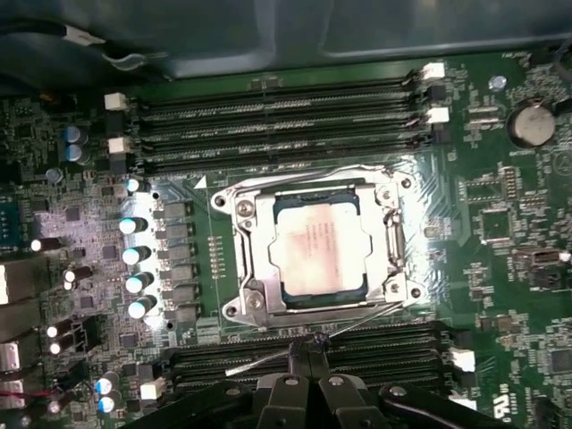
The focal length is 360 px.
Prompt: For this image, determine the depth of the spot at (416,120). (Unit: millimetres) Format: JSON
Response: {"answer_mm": 174}

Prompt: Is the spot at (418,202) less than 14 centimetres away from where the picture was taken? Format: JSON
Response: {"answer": false}

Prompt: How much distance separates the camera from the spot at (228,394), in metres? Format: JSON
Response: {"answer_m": 0.103}

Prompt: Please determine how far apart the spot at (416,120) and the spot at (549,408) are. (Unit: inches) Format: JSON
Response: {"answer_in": 6.6}

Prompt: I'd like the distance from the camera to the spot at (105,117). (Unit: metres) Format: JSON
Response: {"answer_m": 0.179}

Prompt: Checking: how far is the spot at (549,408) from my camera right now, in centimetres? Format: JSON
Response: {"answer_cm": 18.4}

